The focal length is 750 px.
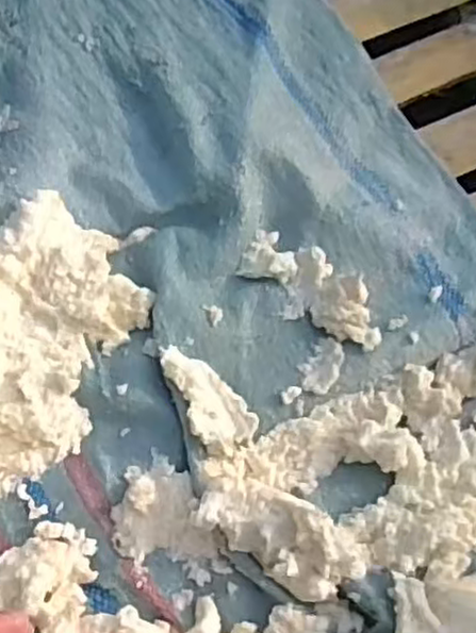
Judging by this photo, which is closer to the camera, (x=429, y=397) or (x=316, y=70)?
(x=429, y=397)

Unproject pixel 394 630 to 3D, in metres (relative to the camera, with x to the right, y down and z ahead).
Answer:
(0.092, 0.186, 0.438)

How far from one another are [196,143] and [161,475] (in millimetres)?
245

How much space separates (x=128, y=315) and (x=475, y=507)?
10.27 inches

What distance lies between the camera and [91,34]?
2.054ft

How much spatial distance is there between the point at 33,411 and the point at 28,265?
0.10m

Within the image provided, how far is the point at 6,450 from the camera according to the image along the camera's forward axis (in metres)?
0.49

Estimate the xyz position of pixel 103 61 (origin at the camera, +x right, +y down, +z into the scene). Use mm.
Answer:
(-108, -198, 617)

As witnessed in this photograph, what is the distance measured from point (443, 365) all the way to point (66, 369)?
0.26 metres

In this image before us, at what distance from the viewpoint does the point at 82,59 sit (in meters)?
0.62

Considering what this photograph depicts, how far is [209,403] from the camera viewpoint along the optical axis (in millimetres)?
497

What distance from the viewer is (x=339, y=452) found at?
50.9 centimetres

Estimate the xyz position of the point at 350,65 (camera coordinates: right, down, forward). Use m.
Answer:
(0.083, -0.190, 0.629)

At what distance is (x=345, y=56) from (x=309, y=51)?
28 mm

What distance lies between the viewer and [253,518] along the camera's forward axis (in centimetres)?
45.6

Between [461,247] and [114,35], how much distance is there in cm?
31.6

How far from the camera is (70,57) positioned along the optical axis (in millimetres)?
615

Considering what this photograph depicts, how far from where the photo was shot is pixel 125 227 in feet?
1.91

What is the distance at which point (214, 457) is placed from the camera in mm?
492
